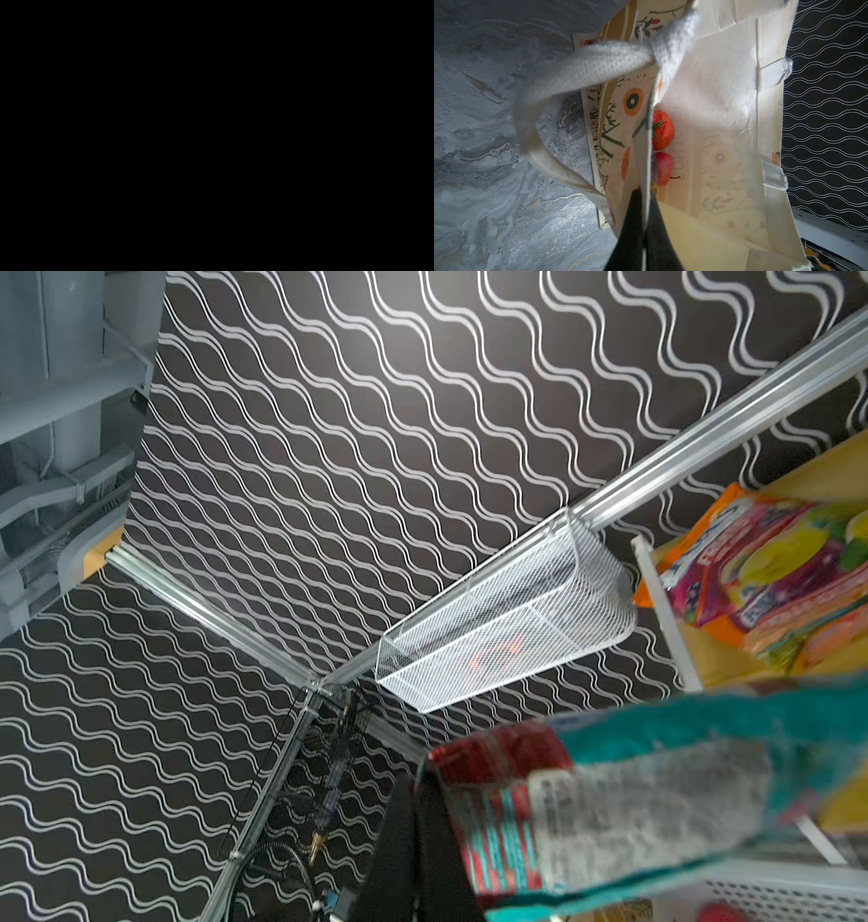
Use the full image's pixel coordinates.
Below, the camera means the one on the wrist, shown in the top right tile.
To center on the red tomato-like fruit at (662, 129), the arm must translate right.
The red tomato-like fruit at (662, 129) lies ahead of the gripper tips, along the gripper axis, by 18.4 centimeters.
